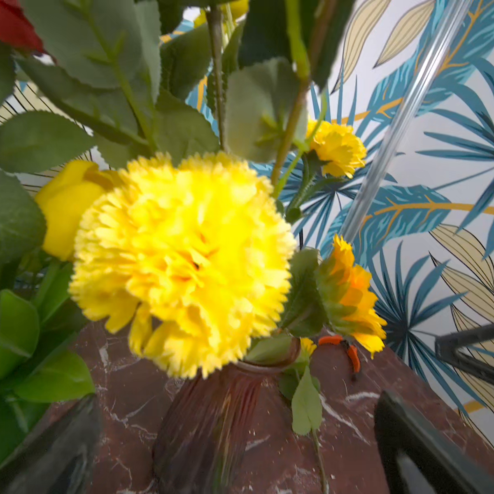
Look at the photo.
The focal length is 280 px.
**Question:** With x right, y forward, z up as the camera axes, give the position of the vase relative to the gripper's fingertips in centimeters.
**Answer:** -2.4, 15.8, -10.5

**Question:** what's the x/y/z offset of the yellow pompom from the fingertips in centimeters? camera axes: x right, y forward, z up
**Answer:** -1.5, -1.8, 4.5

